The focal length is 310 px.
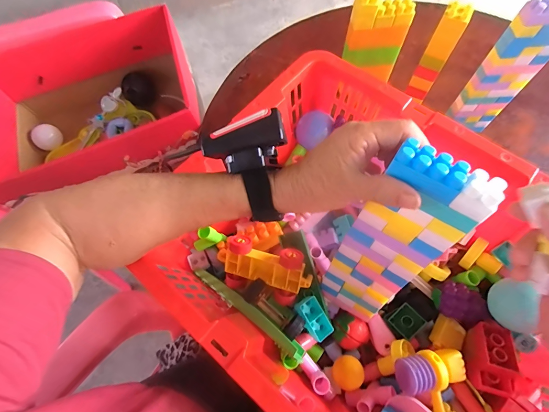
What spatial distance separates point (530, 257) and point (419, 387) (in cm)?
17.2

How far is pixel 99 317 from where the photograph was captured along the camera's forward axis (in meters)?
0.390

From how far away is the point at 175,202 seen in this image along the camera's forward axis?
26.1cm

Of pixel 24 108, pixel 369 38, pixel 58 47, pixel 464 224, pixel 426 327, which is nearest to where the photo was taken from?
pixel 464 224

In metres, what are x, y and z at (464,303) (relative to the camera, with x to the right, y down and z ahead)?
(0.222, 0.114, 0.360)

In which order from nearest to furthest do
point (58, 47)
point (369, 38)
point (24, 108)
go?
point (369, 38), point (58, 47), point (24, 108)

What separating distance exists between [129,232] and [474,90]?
1.628 feet

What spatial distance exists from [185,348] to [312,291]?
8.90 inches

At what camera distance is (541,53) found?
0.392 metres

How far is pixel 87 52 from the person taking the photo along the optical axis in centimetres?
61.2

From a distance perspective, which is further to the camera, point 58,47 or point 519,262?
point 58,47

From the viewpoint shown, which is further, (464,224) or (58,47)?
(58,47)

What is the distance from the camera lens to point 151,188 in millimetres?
263

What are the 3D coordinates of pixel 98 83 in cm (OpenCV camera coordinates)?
(-39.6, -27.5, 69.4)

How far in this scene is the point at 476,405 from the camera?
0.349 m

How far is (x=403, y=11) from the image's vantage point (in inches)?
17.69

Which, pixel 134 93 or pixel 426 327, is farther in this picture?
pixel 134 93

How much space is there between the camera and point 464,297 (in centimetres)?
36.3

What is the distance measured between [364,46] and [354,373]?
474mm

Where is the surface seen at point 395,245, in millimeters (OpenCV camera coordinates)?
(107, 35, 271)

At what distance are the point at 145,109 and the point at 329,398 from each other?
26.22 inches

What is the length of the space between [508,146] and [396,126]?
0.430 meters

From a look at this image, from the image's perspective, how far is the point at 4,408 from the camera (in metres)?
0.171
